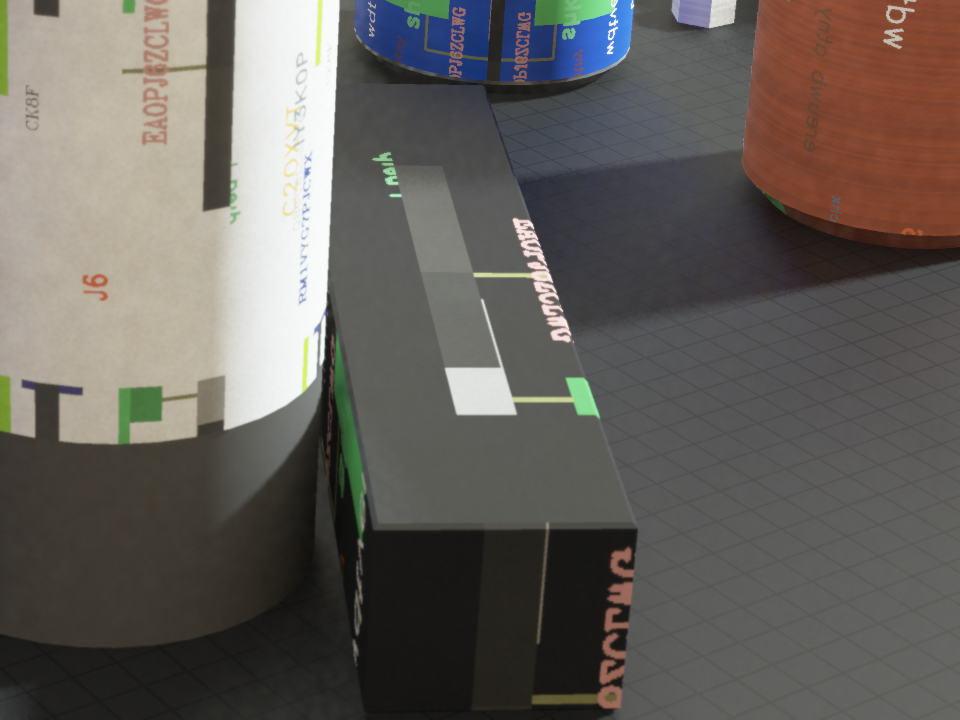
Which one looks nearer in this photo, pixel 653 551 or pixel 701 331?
pixel 653 551

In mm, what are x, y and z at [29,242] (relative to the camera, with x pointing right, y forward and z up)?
(-73, 475, 19)

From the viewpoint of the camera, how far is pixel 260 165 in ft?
1.576

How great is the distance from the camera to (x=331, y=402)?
0.555 m

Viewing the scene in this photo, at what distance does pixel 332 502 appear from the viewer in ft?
1.812

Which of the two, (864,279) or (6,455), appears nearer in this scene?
(6,455)

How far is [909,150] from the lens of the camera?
670mm

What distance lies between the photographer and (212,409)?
19.46 inches

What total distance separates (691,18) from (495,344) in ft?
0.971

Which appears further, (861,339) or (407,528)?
(861,339)

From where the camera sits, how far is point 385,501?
19.11 inches

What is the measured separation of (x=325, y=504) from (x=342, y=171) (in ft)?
0.280

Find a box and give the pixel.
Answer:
(461, 426)

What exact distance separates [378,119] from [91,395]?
169mm

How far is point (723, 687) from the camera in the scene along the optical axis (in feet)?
1.671

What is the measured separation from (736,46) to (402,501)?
34.8 centimetres

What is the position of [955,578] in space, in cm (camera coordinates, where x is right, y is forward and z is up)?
(8.9, 54.9, -4.1)

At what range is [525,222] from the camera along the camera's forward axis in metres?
0.594
